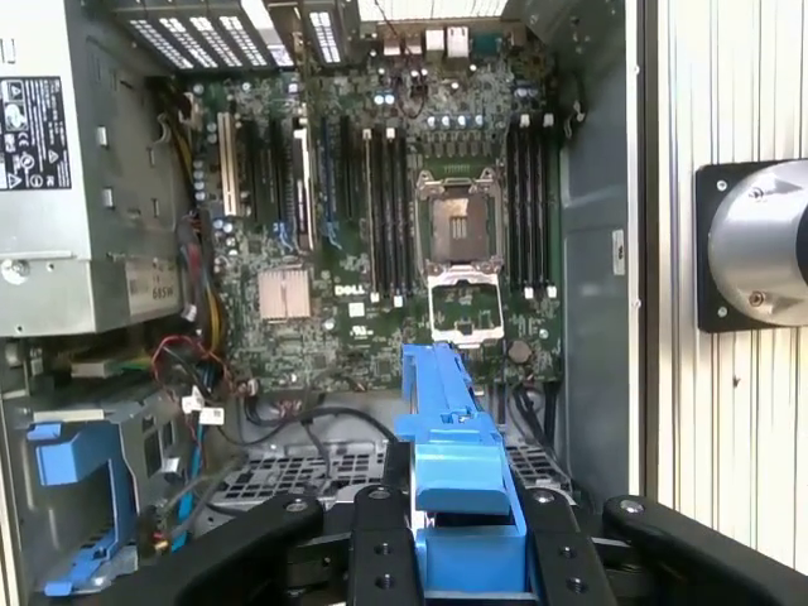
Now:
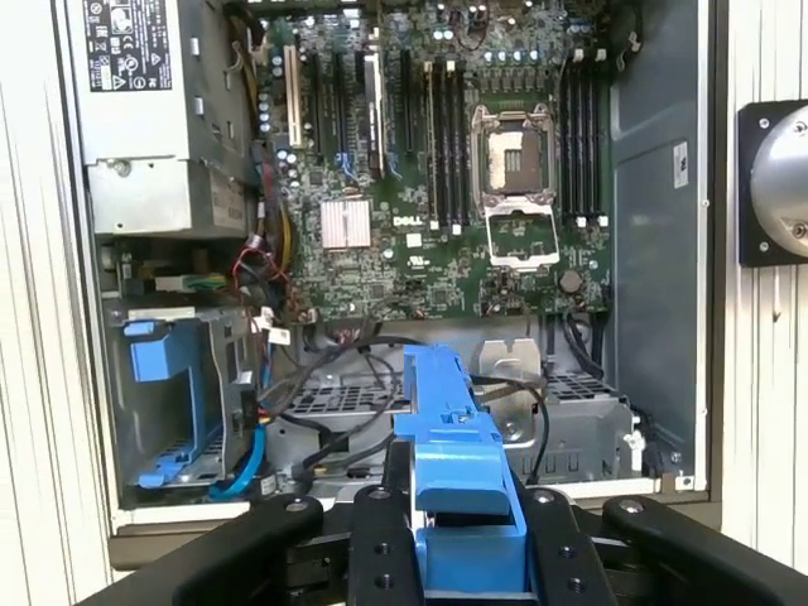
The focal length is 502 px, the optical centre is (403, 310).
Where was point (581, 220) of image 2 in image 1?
[528, 291]
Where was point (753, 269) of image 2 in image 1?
[712, 334]
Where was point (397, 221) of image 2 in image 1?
[338, 290]
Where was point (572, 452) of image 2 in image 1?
hidden
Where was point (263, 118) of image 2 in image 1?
[198, 186]
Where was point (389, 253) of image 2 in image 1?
[330, 323]
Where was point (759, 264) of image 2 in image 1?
[717, 329]
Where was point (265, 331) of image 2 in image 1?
[195, 412]
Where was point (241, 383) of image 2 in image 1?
[167, 471]
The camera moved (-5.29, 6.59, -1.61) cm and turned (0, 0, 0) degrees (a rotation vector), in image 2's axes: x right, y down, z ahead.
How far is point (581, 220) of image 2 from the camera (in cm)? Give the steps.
In image 1: (528, 291)
Lens distortion: small
Corrected for the turn = (528, 291) rotated by (0, 0, 0) degrees = (528, 291)
Parallax in y = 291 − 220 = 71 px
Pixels from centre = 291 − 310 = -19 px
Depth = (focal length × move down − pixels from centre × move ahead) ÷ parallax = (502 × 6.59 − (-19) × (-1.61)) ÷ 71 = (3308.18 − 30.59) ÷ 71 = 3277.59 ÷ 71 = 46.2 cm
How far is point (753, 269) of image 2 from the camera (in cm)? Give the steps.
In image 1: (712, 334)
Lens distortion: small
Corrected for the turn = (712, 334) rotated by (0, 0, 0) degrees = (712, 334)
Parallax in y = 334 − 269 = 65 px
Pixels from centre = 334 − 310 = 24 px
Depth = (focal length × move down − pixels from centre × move ahead) ÷ parallax = (502 × 6.59 − 24 × (-1.61)) ÷ 65 = (3308.18 − (-38.64)) ÷ 65 = 3346.82 ÷ 65 = 51.5 cm
